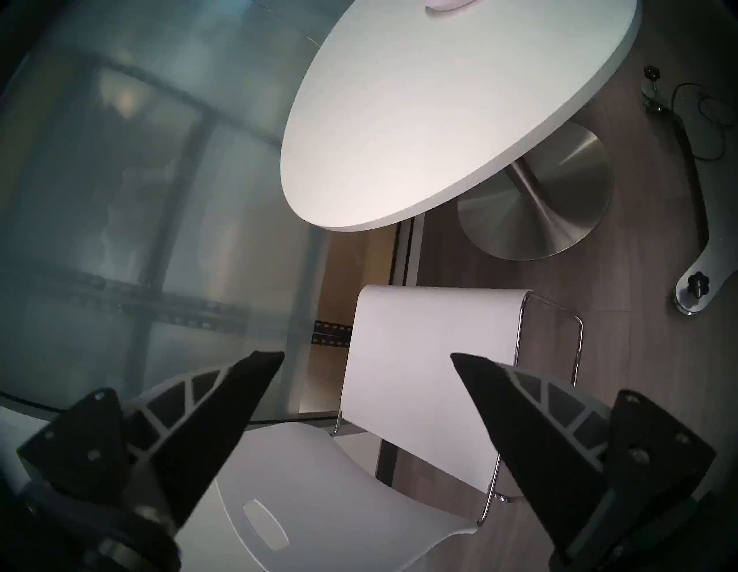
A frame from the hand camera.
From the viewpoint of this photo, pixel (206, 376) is 8.1 cm away.
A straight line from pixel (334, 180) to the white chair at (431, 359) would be 40.7 cm long.
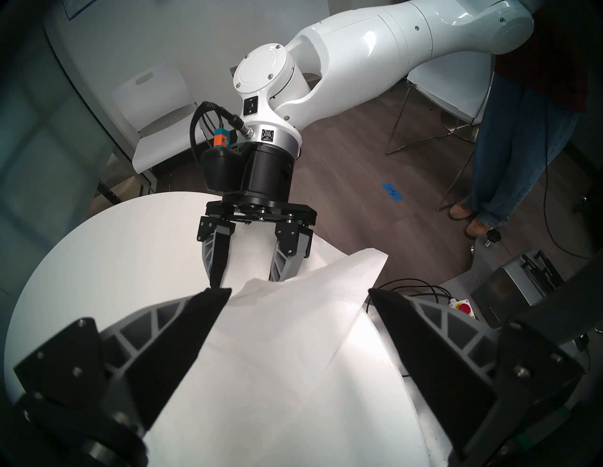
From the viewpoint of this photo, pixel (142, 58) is 119.4 cm away.
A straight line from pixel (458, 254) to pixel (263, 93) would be 109.5 cm long.
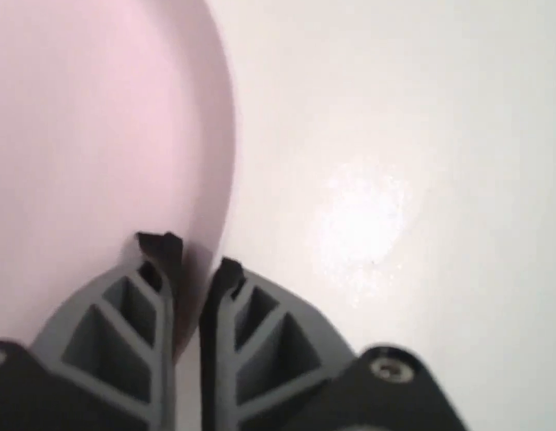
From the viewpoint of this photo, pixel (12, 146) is 11.9 cm away.
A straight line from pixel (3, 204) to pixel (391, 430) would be 9.9 cm long.
